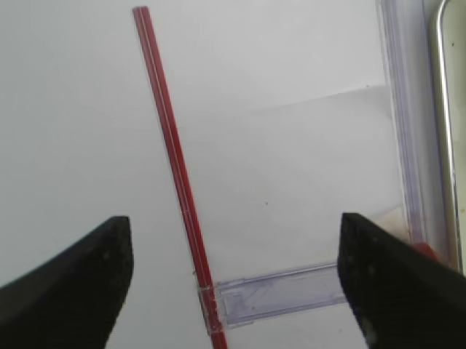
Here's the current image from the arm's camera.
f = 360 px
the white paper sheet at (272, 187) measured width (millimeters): 152
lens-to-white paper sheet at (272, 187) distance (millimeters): 267
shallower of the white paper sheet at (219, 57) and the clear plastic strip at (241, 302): white paper sheet
